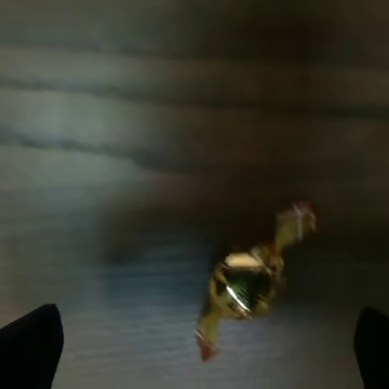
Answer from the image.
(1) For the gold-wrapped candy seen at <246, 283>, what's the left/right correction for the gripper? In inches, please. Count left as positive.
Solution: -0.4
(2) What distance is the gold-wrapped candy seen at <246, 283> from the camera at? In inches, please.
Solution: 4.3
